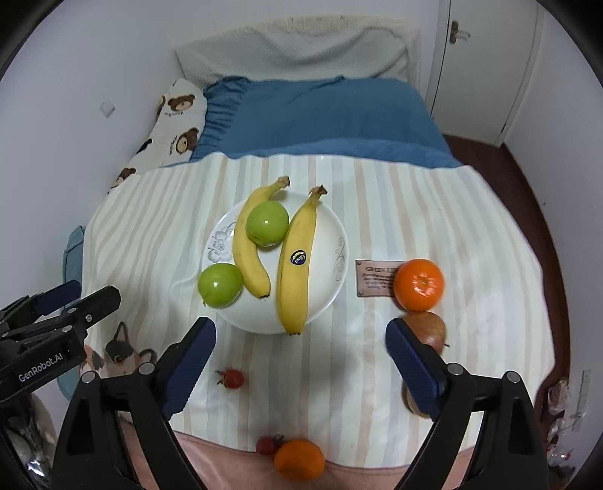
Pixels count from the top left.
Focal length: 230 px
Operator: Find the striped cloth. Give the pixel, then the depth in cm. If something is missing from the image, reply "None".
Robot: x=470, y=241, 24 centimeters
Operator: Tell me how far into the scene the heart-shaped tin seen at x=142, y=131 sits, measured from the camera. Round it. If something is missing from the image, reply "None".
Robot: None
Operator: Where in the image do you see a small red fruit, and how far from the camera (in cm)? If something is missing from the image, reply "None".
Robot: x=266, y=444, 20 centimeters
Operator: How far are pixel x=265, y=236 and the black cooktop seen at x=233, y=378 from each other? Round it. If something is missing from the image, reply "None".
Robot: None
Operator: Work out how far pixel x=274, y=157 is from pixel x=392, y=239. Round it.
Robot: approximately 22 centimeters
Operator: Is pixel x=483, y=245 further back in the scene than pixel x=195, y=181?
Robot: no
